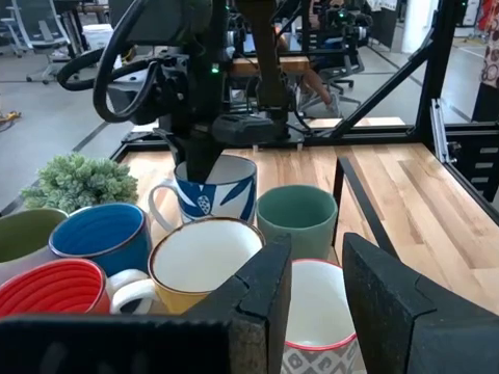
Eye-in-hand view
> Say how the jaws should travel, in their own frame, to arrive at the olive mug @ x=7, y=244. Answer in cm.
Left: 31.8 cm, then down: 12.4 cm, then forward: 22.2 cm
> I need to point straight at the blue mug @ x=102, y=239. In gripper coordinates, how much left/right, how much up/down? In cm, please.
Left: 21.8 cm, then down: 12.2 cm
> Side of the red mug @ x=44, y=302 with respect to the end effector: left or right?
Left
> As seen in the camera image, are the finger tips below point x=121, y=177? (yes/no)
Yes
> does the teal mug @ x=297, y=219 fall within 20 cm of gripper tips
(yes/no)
No
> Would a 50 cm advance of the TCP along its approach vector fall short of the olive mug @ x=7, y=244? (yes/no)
No
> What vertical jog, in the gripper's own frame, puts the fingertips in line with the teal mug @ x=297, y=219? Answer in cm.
Down: 12.0 cm
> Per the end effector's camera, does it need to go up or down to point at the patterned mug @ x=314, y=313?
Down
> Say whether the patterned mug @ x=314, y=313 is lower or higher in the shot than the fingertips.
Lower
